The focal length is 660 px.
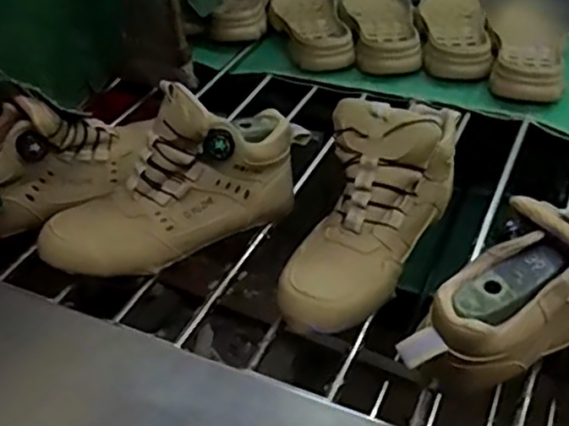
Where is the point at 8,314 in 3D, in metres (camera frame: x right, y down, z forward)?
(-0.246, 0.091, 0.584)

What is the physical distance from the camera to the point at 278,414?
0.480m

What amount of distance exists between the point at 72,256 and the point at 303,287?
218 mm

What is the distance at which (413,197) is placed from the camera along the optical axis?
23.42 inches

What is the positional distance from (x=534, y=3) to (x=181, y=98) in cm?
66.6

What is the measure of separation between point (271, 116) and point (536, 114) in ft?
1.178

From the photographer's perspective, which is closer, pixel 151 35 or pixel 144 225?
pixel 144 225

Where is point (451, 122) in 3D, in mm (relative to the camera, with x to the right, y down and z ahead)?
(164, -89, 653)

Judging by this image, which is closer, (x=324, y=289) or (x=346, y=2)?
(x=324, y=289)

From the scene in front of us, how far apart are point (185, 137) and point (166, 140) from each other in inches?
0.88

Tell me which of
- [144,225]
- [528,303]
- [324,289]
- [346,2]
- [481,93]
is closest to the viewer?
[528,303]

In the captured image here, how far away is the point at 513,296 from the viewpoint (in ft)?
1.524

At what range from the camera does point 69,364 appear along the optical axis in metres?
0.532

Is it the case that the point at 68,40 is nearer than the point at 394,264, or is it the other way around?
the point at 394,264

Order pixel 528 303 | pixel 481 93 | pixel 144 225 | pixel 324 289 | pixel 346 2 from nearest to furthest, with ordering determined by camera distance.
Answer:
1. pixel 528 303
2. pixel 324 289
3. pixel 144 225
4. pixel 481 93
5. pixel 346 2

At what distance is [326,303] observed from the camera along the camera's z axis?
54.6cm

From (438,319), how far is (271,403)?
0.137 meters

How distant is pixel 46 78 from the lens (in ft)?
2.522

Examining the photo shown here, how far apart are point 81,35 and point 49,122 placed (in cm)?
20.3

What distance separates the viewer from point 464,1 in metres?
1.027

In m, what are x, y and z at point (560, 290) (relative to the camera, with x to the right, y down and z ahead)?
(0.189, 0.053, 0.455)

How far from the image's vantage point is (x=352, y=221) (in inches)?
22.84

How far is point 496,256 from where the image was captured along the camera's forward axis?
0.486m
